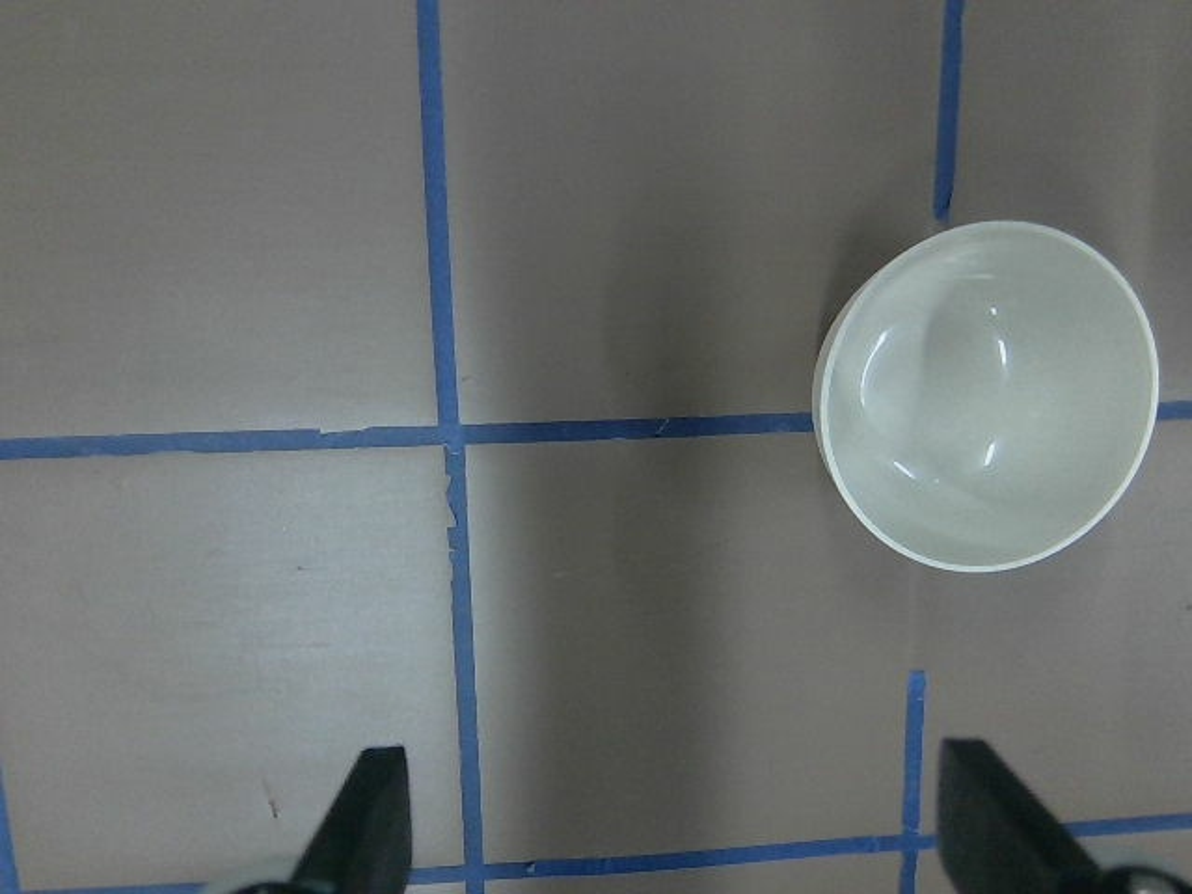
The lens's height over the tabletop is 42.4cm.
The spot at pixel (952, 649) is 0.0cm above the tabletop.
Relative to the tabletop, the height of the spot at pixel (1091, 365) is 4.4cm.
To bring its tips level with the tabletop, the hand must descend 27.7cm.
